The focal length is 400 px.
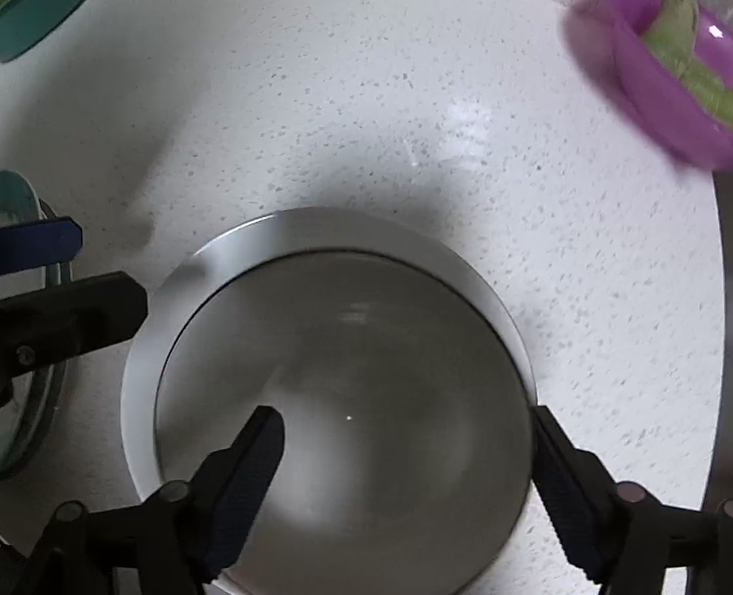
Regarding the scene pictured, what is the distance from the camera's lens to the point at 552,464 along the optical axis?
86 millimetres

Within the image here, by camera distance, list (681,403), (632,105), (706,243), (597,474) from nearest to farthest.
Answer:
(597,474)
(681,403)
(706,243)
(632,105)

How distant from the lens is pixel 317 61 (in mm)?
244

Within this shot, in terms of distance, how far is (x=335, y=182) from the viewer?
21.6 centimetres

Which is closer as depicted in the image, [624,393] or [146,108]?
[624,393]

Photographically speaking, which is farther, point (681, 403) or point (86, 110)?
point (86, 110)

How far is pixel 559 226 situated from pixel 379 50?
0.176 m

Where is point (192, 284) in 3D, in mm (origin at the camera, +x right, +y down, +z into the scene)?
(-61, -5, 131)

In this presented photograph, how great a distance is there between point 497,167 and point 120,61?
322 mm

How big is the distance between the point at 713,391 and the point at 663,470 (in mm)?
69

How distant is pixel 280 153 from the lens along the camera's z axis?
0.726ft

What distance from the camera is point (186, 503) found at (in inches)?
2.76

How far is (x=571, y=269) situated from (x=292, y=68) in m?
0.225

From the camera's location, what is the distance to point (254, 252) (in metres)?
0.130

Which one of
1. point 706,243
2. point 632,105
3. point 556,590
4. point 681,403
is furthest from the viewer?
point 632,105

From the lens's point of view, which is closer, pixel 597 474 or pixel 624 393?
pixel 597 474

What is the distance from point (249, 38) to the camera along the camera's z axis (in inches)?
9.93

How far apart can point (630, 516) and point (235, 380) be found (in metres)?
0.131

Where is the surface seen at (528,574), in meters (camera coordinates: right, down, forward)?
(0.081, 0.145, 0.159)

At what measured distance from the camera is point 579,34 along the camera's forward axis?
0.882 feet

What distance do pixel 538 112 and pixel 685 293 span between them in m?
0.160

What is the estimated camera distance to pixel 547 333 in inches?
7.66

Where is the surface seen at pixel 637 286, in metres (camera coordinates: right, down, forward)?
(0.165, -0.007, 0.203)
